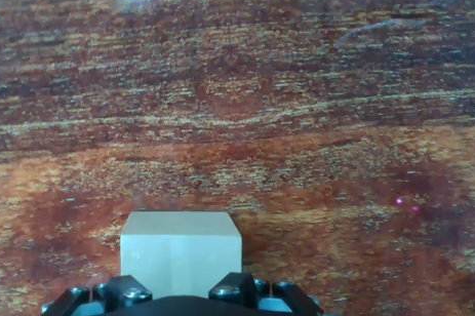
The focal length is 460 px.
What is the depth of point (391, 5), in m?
0.277
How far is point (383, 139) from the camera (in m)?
0.280
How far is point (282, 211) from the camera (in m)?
0.281
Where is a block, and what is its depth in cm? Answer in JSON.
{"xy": [180, 244], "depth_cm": 18.3}
